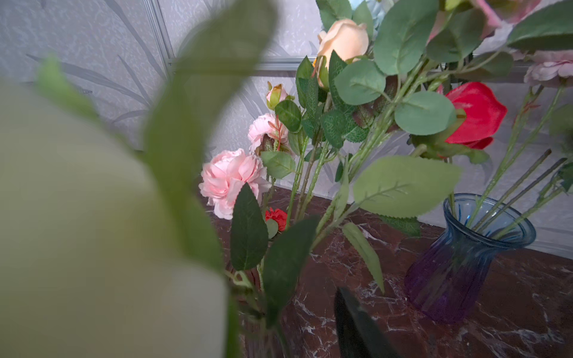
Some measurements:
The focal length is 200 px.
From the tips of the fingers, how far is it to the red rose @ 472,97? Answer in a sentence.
The distance separating the red rose @ 472,97 from the fingertips is 23.3 cm.
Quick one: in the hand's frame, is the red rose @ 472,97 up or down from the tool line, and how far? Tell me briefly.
It's 6.8 cm up in the gripper's frame.
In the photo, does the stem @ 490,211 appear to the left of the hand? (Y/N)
N
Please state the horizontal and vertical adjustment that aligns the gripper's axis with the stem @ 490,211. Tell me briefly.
Shift 33.4 cm right and 9.5 cm down.
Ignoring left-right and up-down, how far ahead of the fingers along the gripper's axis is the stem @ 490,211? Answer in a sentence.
The forward distance from the fingertips along the gripper's axis to the stem @ 490,211 is 19.6 cm.
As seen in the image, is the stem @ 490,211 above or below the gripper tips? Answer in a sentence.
The stem @ 490,211 appears above the gripper tips in the image.
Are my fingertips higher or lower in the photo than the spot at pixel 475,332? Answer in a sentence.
In the photo, the fingertips appear higher than the spot at pixel 475,332.
